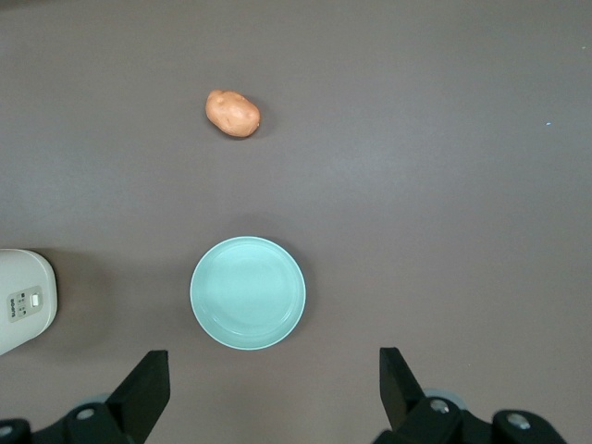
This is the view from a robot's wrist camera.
From the camera, how far is pixel (496,28)?
The depth is 60.6 centimetres.
From the camera, how far is pixel (375,325)?
The depth is 63.7 centimetres.
From the camera, how far is pixel (547,66)?
The depth is 60.9 centimetres.
From the camera, how far is pixel (296,330)?
The depth is 63.8 centimetres.
From the camera, how far is pixel (238,30)?
The depth is 60.9 centimetres.
From the camera, how far is pixel (46,162)?
The depth is 62.4 centimetres.
